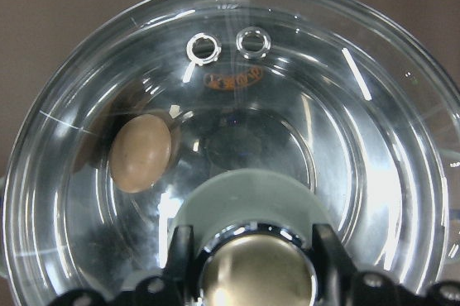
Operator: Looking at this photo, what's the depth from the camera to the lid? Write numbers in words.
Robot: Twenty-eight centimetres
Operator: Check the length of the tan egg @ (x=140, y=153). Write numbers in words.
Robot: Six centimetres
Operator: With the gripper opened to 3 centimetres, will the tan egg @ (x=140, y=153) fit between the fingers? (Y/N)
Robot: N
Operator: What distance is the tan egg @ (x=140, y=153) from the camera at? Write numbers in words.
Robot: Twenty-seven centimetres
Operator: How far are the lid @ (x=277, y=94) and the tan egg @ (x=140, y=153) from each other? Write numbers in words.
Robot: Eleven centimetres
